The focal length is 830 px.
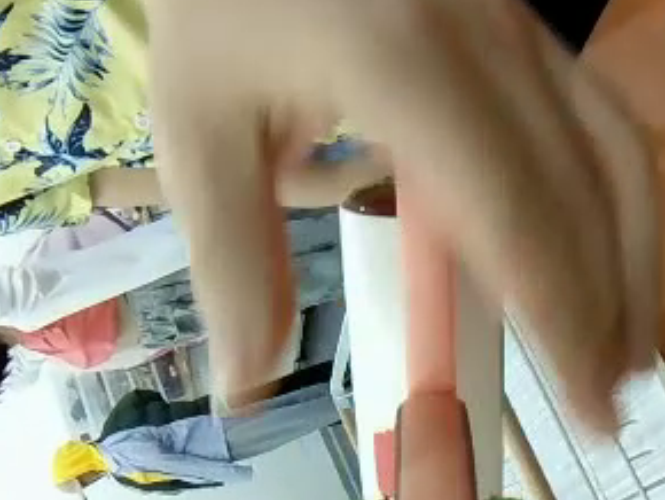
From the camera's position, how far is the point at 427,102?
0.687 feet

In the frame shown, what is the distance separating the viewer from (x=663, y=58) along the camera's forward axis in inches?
19.35

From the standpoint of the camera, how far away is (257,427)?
12.894ft

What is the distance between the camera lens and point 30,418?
5.043 meters

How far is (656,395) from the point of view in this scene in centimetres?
56.0

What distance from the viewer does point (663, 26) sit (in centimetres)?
48.2

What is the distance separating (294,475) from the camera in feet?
17.015
